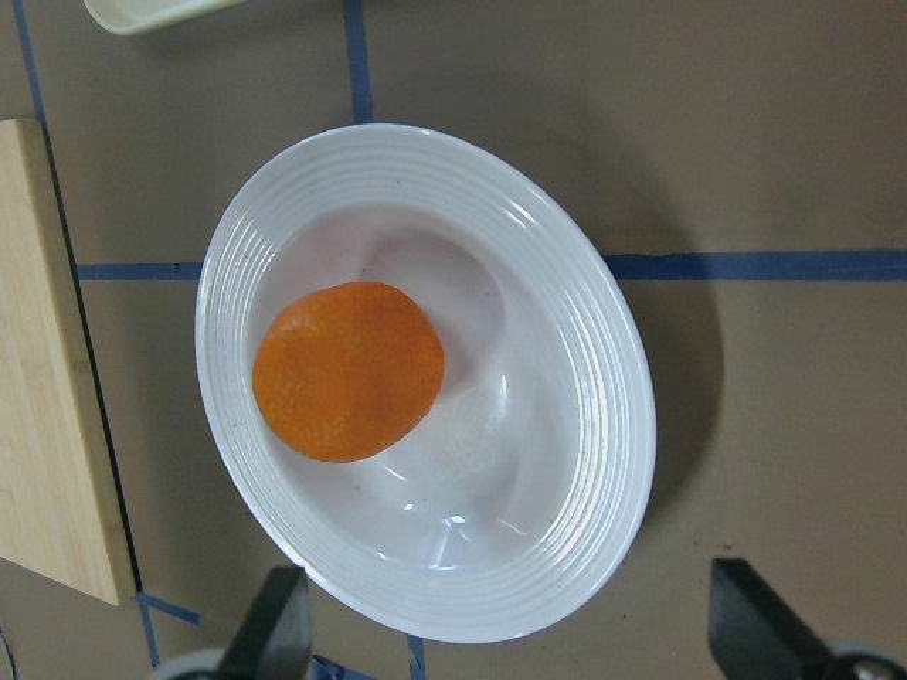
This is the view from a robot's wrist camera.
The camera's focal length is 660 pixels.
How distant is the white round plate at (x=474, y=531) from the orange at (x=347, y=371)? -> 10.4 cm.
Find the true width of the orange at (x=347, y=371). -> 7.4 cm.
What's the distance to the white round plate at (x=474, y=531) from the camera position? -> 29.2 cm.
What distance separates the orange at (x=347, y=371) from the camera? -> 23.7 cm.
